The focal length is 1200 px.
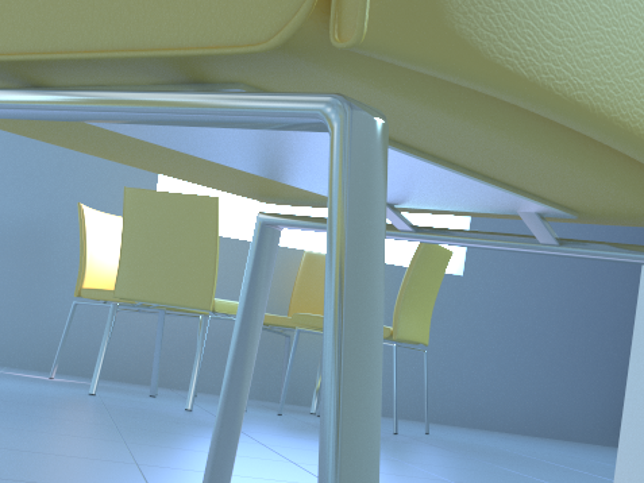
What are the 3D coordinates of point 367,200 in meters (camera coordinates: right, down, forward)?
(0.02, -0.01, 0.41)

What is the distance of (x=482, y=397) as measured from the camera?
18.5 ft

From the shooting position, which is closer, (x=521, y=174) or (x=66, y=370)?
(x=521, y=174)

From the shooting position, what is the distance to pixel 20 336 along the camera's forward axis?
522 cm

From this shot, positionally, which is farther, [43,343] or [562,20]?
[43,343]

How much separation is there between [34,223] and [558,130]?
4.92 metres

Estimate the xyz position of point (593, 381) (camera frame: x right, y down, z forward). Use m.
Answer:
(1.32, 0.68, 5.78)

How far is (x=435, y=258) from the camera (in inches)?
170

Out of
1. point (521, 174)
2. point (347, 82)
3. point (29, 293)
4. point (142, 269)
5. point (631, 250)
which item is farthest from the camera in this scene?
point (29, 293)

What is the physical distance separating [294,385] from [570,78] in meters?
5.04

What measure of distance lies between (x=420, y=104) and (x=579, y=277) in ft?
17.9

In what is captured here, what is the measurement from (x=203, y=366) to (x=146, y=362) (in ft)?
0.83

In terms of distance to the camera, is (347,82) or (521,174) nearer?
(347,82)

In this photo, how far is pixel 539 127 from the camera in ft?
1.73

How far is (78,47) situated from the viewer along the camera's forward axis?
0.50m

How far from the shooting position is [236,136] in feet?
2.02

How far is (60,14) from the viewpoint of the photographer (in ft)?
1.68

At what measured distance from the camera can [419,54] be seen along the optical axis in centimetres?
42

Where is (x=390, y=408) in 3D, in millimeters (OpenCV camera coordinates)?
(322, 779, 5549)

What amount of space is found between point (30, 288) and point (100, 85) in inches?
190

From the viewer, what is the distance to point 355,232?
1.31 feet

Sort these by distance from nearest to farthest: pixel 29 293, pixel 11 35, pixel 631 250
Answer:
pixel 11 35
pixel 631 250
pixel 29 293

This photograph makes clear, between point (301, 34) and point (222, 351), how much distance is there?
16.5 feet
